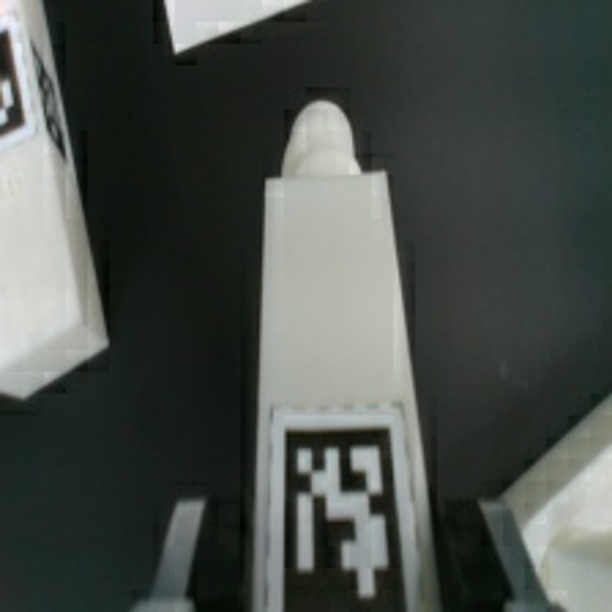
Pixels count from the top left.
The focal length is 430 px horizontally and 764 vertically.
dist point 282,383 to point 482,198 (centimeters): 13.9
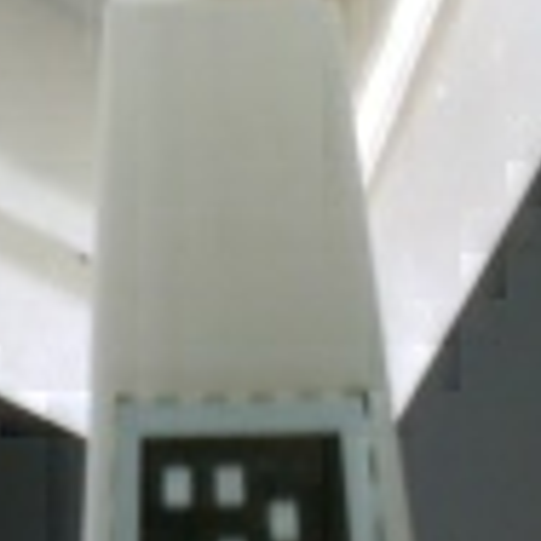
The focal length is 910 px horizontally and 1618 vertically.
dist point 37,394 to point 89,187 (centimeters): 2.7
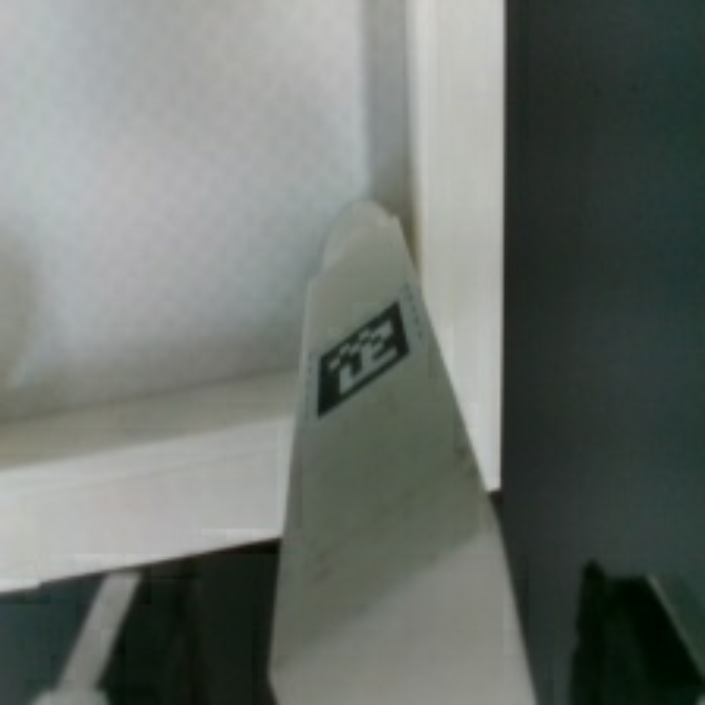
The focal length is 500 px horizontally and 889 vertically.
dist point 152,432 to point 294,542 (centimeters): 12.0
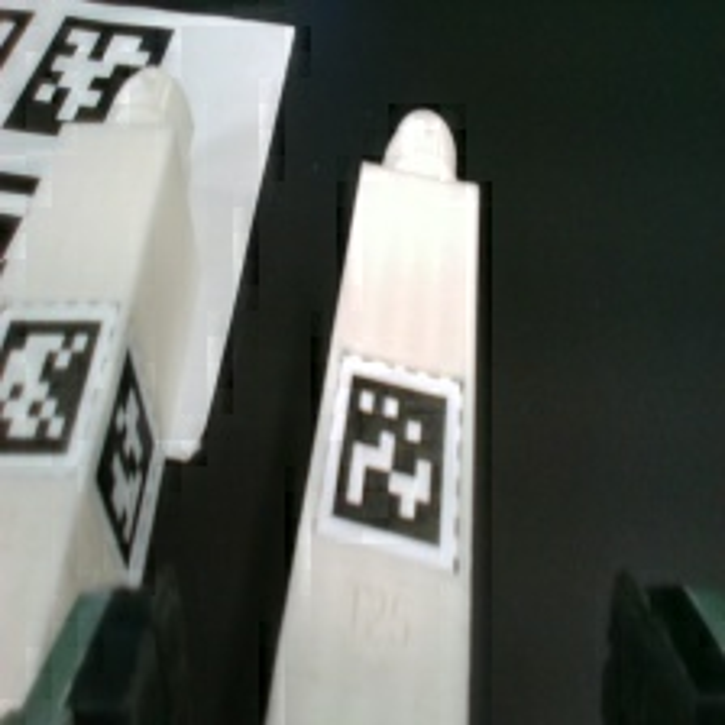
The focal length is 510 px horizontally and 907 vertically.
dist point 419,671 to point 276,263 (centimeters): 10.0
